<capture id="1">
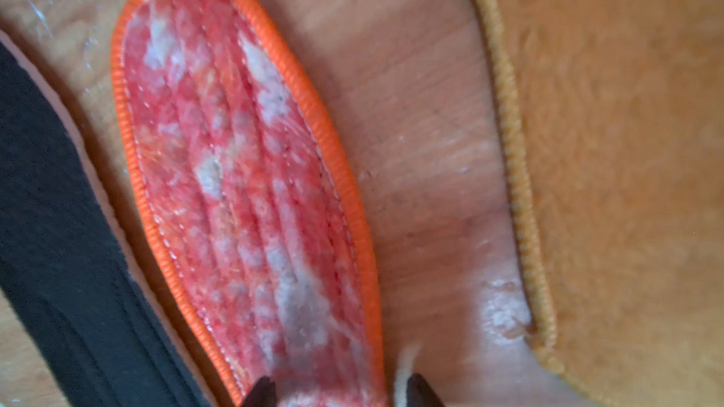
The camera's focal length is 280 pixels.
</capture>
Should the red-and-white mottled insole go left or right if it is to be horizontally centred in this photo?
right

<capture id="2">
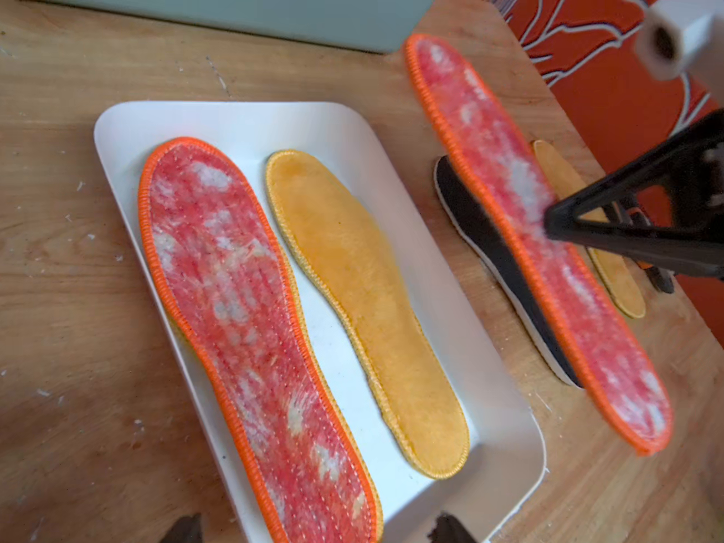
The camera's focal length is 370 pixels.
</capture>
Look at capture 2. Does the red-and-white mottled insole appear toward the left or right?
left

